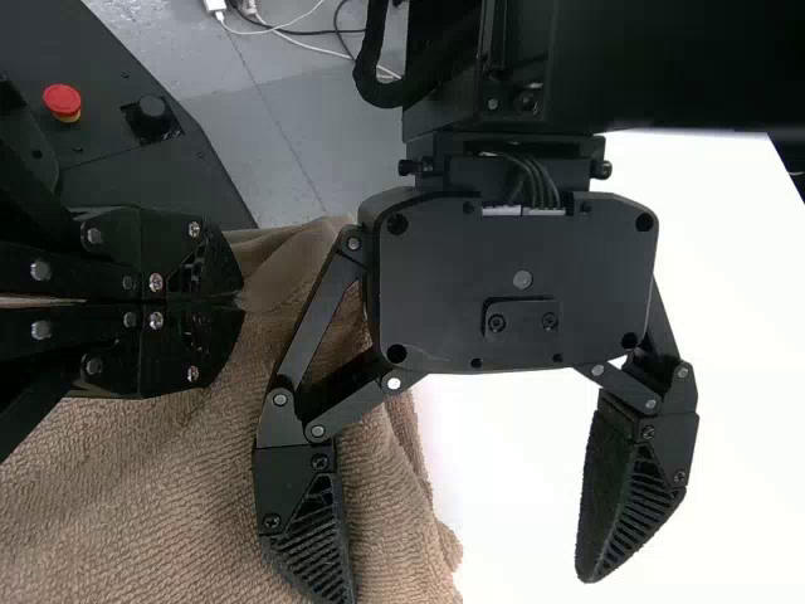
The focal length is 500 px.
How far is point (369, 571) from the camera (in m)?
0.18
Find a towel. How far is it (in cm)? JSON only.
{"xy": [377, 503], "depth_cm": 17.9}
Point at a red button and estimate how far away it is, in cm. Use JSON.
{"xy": [63, 101], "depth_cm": 62.7}
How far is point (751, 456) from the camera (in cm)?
37.7
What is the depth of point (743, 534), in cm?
35.5
